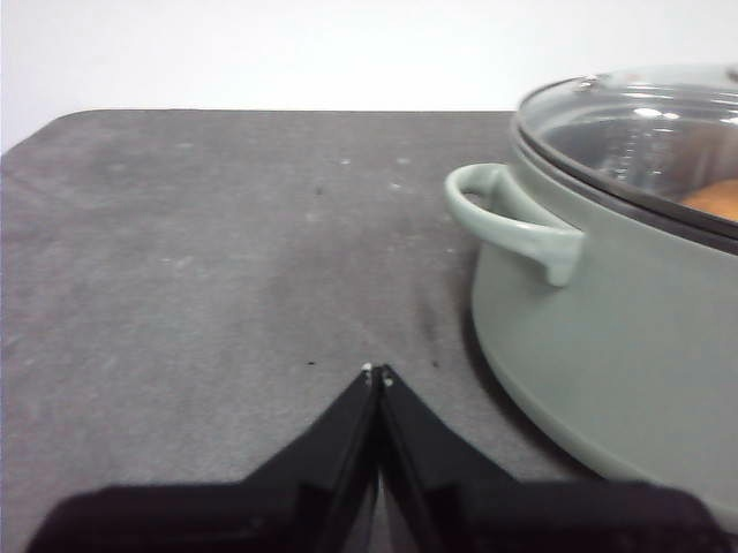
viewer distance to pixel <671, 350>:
17.9 centimetres.
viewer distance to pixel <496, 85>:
75.5 centimetres.
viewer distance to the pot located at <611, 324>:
19.3 centimetres.
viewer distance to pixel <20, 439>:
25.3 centimetres.
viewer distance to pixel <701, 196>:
31.4 centimetres.
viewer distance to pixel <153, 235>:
42.8 centimetres.
